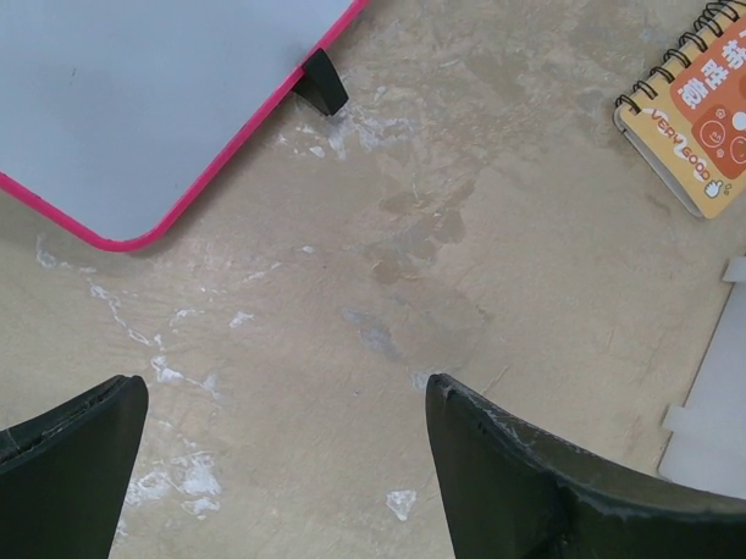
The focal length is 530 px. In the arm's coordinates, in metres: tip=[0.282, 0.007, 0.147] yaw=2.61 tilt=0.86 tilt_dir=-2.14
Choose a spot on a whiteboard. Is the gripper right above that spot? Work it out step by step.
Whiteboard: at (95, 100)
Where the gripper would land: (281, 351)
Error right in the picture ~ -0.075 m
Error up in the picture ~ 0.104 m
Picture right, in the arm's axes = (cos(yaw), sin(yaw)) = (cos(2.61), sin(2.61)) = (-0.862, 0.507)
Picture up, in the arm's axes = (-sin(yaw), cos(yaw)) = (-0.507, -0.862)
Move = error right * picture right + error up * picture up = -0.075 * (-0.862, 0.507) + 0.104 * (-0.507, -0.862) = (0.012, -0.128) m
Target = tip + move = (0.282, 0.007) + (0.012, -0.128) = (0.294, -0.121) m
Length of the move = sqrt(0.012**2 + (-0.128)**2) = 0.129 m
Lined up (within 0.02 m)? 0.129 >= 0.02, so no
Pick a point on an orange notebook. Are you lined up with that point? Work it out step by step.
Orange notebook: at (722, 106)
Where the gripper would land: (281, 351)
Error right in the picture ~ 0.236 m
Error up in the picture ~ 0.134 m
Picture right, in the arm's axes = (cos(yaw), sin(yaw)) = (cos(2.61), sin(2.61)) = (-0.862, 0.507)
Picture up, in the arm's axes = (-sin(yaw), cos(yaw)) = (-0.507, -0.862)
Move = error right * picture right + error up * picture up = 0.236 * (-0.862, 0.507) + 0.134 * (-0.507, -0.862) = (-0.271, 0.004) m
Target = tip + move = (0.282, 0.007) + (-0.271, 0.004) = (0.011, 0.011) m
Length of the move = sqrt((-0.271)**2 + 0.004**2) = 0.271 m
Lined up (within 0.02 m)? 0.271 >= 0.02, so no
